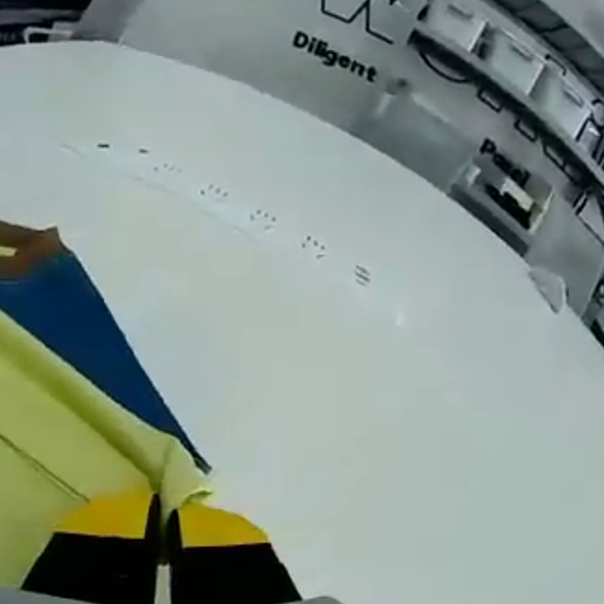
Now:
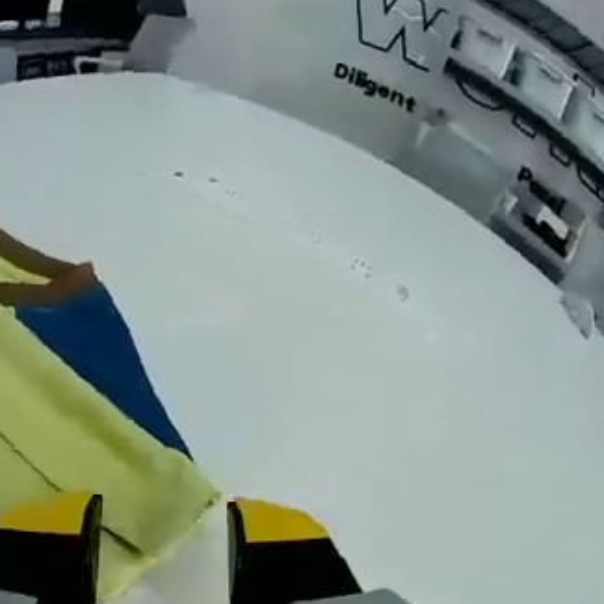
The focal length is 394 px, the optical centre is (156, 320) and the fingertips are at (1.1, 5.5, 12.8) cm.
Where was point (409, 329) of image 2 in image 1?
[371, 311]
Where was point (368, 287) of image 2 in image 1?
[324, 268]
